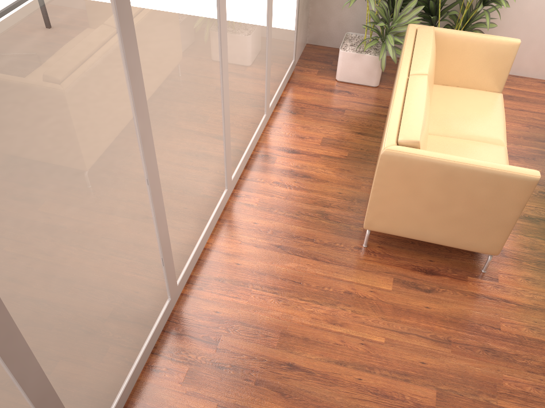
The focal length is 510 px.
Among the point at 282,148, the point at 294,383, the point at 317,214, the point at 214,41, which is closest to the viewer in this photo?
the point at 294,383

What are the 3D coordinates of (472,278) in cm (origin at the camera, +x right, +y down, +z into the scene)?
(129, 48, 325)

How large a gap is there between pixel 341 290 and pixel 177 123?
1.43 metres

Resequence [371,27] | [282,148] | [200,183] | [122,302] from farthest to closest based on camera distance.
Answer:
1. [371,27]
2. [282,148]
3. [200,183]
4. [122,302]

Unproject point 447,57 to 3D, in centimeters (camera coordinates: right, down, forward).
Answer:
(140, -116, 417)

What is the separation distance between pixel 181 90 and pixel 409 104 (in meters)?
1.47

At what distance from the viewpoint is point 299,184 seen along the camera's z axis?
3894mm

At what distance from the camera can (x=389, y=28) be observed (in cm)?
465

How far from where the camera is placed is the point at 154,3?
208 centimetres

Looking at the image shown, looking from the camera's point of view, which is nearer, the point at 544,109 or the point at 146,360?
the point at 146,360

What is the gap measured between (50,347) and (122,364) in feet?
2.29

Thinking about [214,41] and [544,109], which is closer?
[214,41]

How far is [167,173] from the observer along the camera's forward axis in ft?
8.26

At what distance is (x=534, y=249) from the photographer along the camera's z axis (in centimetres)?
346

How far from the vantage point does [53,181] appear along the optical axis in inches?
64.0

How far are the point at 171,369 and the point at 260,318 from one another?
0.59 meters

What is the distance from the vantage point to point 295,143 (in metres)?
4.29

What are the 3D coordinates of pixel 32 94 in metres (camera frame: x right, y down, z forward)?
(-0.68, -0.31, 1.46)

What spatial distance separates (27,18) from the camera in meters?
1.40

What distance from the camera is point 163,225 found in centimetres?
258

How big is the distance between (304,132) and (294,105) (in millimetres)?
422

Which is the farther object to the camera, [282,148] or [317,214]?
[282,148]

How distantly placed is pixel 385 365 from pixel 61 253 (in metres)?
1.84
